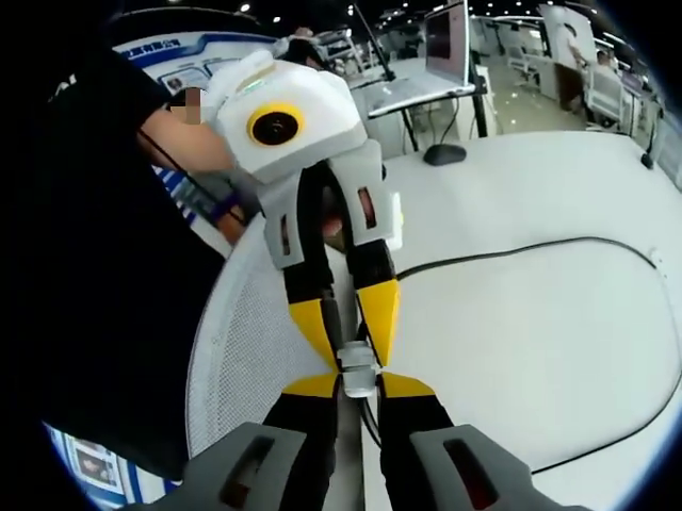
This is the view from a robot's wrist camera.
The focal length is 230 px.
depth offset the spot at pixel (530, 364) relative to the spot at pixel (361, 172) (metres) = 0.056
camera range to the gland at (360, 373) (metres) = 0.113
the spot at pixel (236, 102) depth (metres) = 0.073
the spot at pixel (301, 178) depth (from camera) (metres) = 0.135
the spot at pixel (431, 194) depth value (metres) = 0.394
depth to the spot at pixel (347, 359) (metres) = 0.118
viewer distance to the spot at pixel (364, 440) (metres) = 0.207
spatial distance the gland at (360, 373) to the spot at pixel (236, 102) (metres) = 0.151
